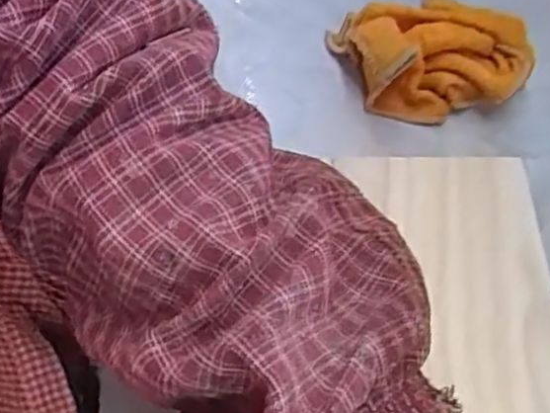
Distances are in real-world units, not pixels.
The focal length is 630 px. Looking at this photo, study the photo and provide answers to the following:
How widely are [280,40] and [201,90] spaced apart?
8.91 inches

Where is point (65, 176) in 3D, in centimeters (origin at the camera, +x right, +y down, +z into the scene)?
(-6.2, -0.9, 18.6)

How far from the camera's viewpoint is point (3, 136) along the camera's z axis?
0.610 ft

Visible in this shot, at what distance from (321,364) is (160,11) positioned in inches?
4.73

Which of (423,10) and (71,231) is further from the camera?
(423,10)

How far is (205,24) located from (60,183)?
0.261ft

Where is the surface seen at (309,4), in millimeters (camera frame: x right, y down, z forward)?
(23, -133, 423)

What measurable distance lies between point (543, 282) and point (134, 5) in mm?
188

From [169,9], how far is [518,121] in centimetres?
26.8

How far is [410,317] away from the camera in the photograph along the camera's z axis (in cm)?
18.4

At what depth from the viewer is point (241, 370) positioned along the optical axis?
0.528 feet

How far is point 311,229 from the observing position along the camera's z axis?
18.6 cm

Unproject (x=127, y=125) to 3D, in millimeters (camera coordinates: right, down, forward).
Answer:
(-44, -24, 188)

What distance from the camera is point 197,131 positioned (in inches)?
7.83

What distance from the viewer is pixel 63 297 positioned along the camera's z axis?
32.4 cm

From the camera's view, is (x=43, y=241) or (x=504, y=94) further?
(x=504, y=94)

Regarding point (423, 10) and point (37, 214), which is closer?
point (37, 214)

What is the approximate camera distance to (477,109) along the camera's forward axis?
0.390 m

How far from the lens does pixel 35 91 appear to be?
18.3 centimetres

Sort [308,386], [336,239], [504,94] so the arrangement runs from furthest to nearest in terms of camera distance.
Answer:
1. [504,94]
2. [336,239]
3. [308,386]

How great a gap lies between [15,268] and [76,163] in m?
0.144

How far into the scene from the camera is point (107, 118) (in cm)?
18.8

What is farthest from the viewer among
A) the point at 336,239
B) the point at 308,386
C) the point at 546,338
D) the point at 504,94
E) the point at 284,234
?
the point at 504,94
